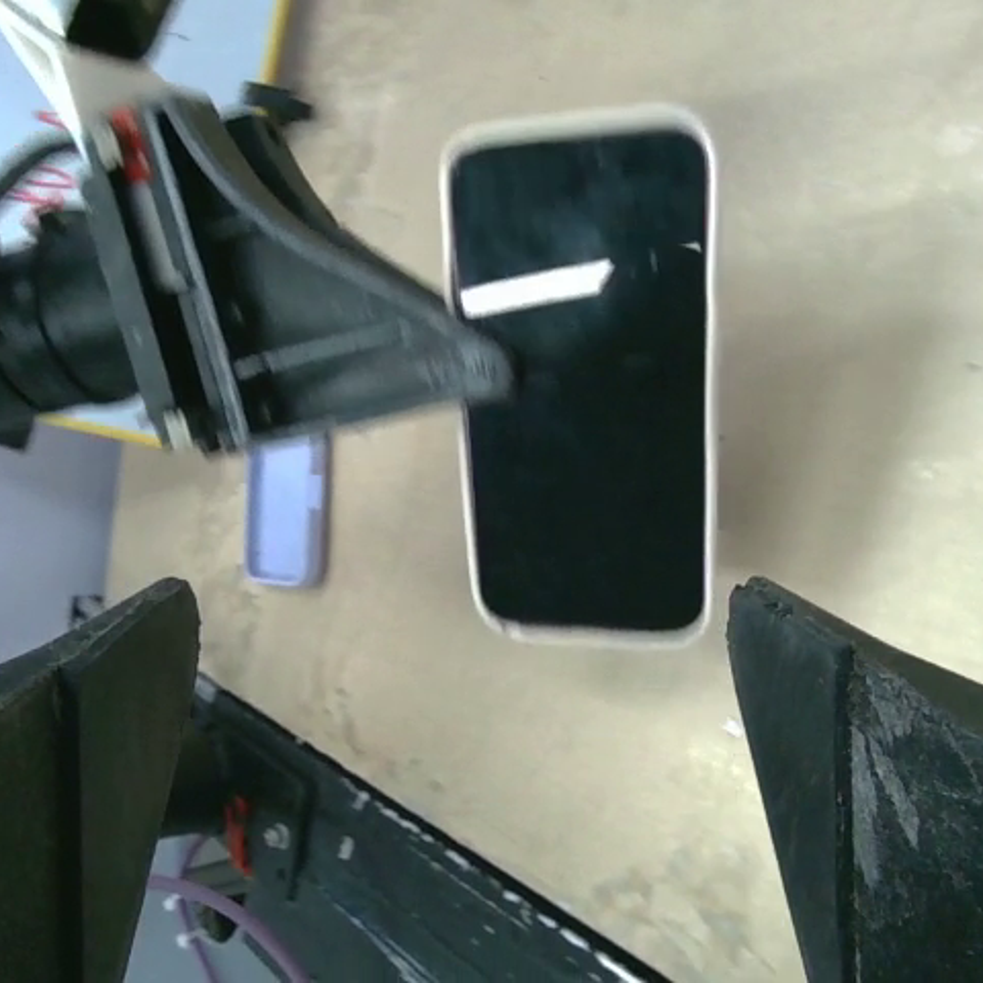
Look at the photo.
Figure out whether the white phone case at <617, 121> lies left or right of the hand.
right

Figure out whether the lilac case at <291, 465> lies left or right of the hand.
left

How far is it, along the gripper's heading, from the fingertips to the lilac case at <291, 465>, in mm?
261 millimeters

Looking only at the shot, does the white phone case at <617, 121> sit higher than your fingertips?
yes

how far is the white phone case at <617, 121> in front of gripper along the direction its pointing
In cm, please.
13.7 centimeters

